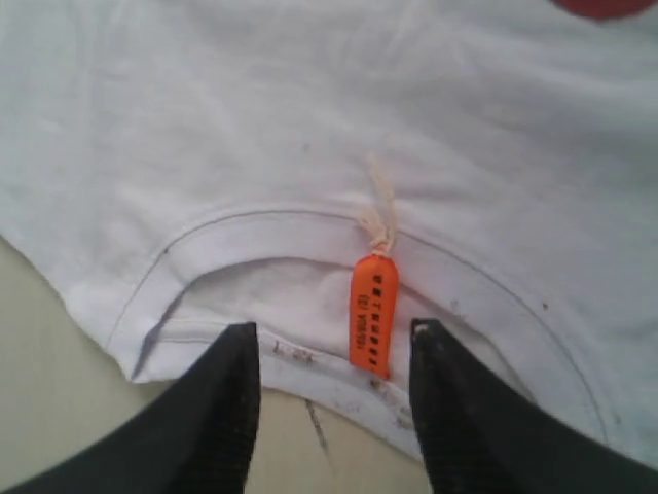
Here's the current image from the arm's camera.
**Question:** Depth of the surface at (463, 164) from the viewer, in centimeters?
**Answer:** 16.0 centimeters

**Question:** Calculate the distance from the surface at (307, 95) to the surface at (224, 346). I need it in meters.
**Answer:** 0.101 meters

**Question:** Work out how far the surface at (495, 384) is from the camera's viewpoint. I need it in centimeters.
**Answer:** 8.6 centimeters

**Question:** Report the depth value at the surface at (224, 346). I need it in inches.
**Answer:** 4.0 inches

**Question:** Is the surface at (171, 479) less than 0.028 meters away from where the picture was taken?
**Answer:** no

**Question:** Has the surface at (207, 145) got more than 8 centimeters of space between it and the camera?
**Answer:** yes

